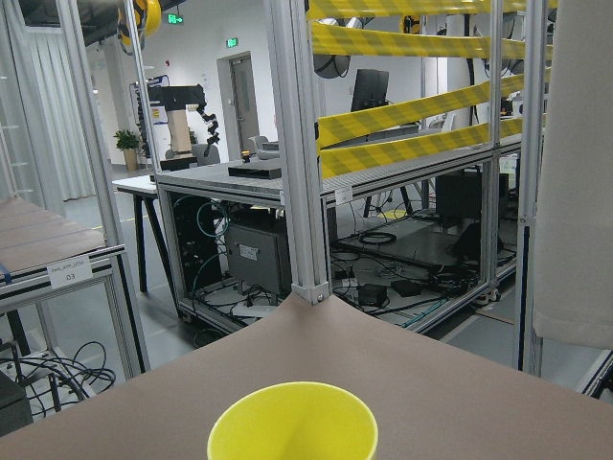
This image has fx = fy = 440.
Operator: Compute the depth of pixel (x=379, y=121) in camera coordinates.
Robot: Roughly 62.1 inches from the viewpoint.
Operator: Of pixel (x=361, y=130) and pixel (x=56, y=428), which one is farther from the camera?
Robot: That would be pixel (x=361, y=130).
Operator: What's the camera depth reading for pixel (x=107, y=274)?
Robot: Approximately 38.4 inches.
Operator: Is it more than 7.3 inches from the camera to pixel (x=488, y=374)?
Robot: Yes
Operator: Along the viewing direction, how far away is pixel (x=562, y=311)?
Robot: About 34.7 inches.
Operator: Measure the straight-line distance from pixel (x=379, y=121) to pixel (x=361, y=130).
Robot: It comes to 4.1 inches.
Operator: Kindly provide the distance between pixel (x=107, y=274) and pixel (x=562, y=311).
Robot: Roughly 37.5 inches in a straight line.
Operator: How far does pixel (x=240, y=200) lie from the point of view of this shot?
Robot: Roughly 67.5 inches from the viewpoint.
